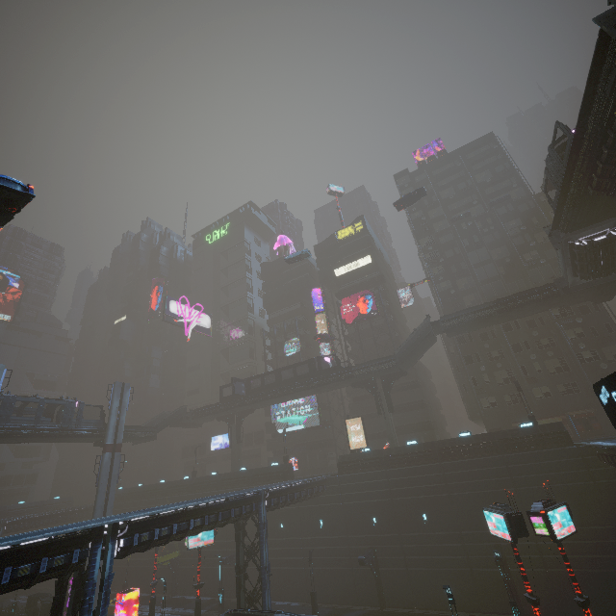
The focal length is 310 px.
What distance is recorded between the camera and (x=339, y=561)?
34.0m

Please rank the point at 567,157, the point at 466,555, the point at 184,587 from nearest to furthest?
the point at 567,157 < the point at 466,555 < the point at 184,587

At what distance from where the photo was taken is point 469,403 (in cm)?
4531

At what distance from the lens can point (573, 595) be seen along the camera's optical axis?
25.0 m

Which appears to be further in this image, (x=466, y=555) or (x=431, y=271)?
(x=431, y=271)

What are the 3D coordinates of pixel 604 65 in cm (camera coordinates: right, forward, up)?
(1542, 1599, 1257)

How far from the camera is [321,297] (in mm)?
66938

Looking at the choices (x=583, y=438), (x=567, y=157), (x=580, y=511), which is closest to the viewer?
(x=567, y=157)

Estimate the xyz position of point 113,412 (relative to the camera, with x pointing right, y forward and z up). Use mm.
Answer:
(-26104, 41250, -13986)

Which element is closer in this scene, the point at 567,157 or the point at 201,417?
the point at 567,157

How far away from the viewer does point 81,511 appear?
5628cm

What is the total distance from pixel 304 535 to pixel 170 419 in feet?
89.3

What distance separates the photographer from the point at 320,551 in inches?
1391

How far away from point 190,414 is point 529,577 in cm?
4765

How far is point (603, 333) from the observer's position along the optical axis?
38.2 metres

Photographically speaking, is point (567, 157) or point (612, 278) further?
point (612, 278)

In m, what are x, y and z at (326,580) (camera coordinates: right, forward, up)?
(2.08, 34.16, -30.26)

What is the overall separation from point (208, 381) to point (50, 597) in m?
42.3

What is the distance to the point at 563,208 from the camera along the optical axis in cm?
2606

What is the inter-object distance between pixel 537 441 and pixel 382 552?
1937 cm

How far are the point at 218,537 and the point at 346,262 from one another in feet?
160

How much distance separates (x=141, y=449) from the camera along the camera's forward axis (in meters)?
77.2

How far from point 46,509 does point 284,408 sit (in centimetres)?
5504
